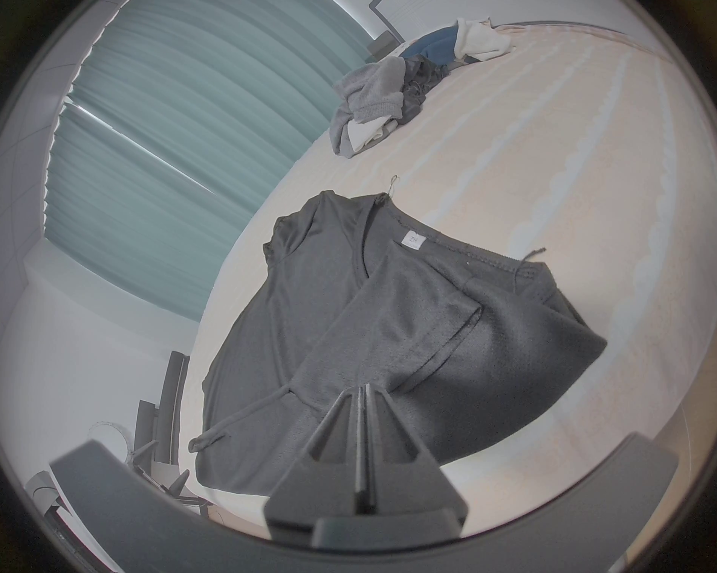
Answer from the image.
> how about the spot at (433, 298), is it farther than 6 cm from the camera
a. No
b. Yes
b
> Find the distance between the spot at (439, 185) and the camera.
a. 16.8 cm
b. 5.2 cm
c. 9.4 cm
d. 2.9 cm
a
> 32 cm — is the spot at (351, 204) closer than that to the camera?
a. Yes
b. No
a
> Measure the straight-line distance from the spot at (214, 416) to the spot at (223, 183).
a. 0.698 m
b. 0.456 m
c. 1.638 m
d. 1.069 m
c
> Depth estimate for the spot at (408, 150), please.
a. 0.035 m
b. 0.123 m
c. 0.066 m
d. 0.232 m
d
